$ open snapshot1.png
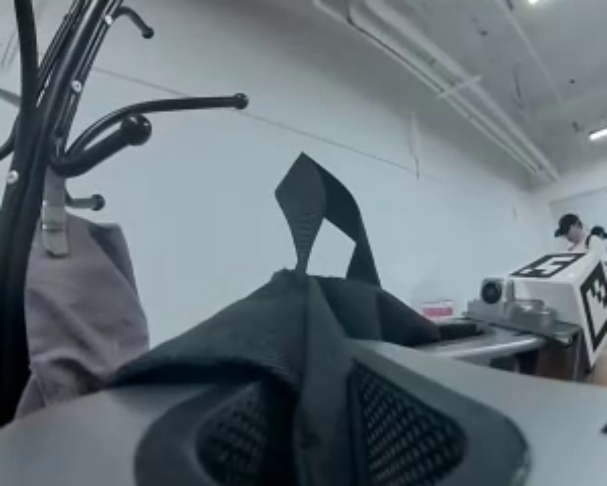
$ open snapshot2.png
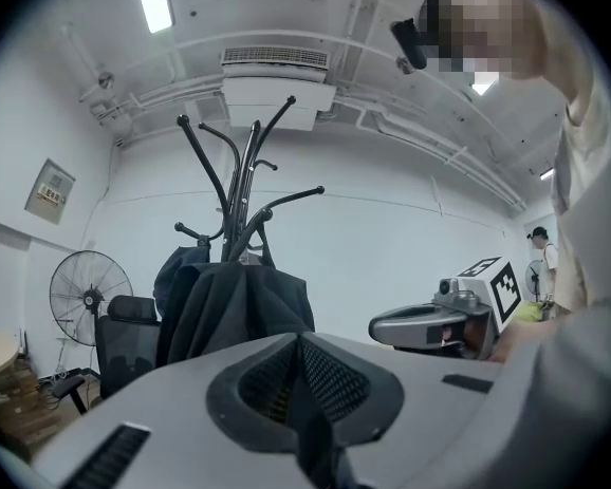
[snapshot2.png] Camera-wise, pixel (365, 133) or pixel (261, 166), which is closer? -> Pixel (261, 166)
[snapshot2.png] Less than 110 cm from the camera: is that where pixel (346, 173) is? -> No
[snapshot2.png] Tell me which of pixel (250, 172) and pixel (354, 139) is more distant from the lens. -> Pixel (354, 139)
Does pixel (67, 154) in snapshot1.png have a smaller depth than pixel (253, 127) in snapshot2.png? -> Yes
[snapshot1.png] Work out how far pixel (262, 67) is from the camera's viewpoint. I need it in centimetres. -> Roughly 152.7 cm
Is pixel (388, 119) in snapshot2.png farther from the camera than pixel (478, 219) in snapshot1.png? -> No
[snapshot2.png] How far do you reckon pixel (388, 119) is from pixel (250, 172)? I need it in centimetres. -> Roughly 169.8 cm
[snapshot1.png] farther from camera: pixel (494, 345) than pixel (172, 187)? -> No
